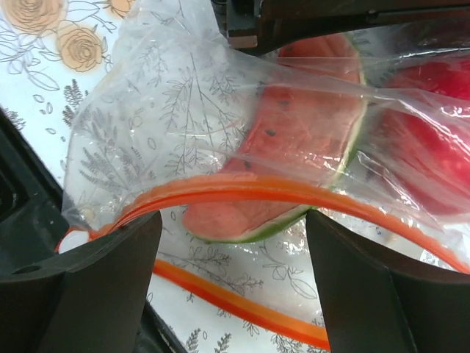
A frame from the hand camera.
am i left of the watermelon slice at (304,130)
Yes.
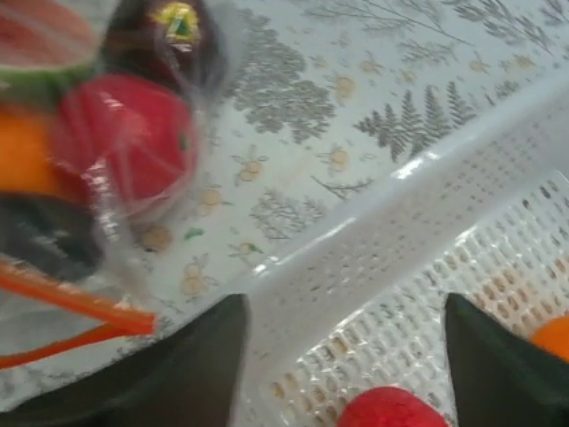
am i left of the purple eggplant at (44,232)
No.
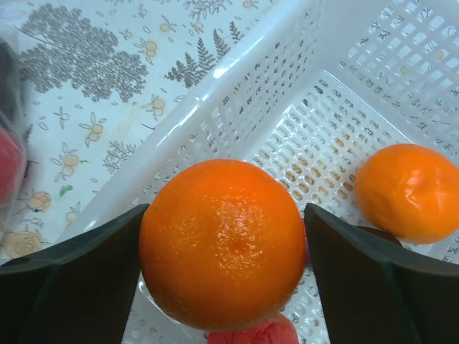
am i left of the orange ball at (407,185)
Yes.
